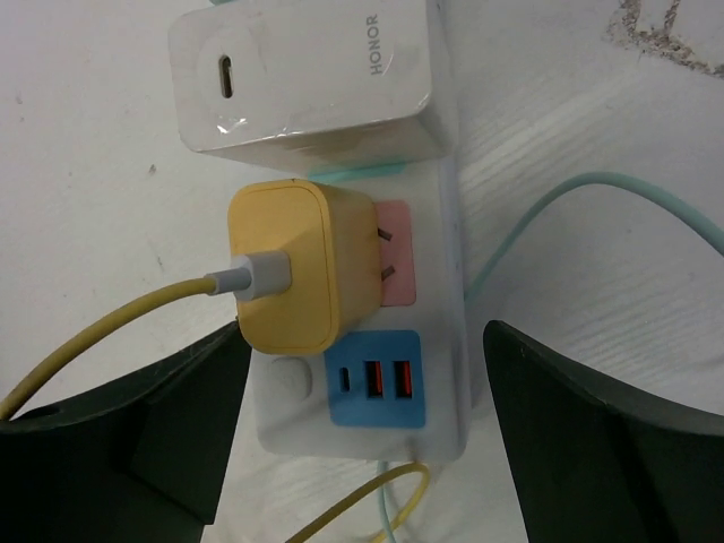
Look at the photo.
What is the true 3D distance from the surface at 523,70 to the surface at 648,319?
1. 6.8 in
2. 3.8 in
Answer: 2
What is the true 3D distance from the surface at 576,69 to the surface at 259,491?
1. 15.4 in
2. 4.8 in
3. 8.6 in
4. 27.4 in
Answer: 3
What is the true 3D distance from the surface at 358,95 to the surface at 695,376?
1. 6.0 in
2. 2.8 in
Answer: 1
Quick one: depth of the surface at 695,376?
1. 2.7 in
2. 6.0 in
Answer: 2
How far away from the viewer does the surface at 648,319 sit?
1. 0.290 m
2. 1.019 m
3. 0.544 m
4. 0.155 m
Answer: 4
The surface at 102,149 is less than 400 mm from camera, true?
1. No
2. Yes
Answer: 2
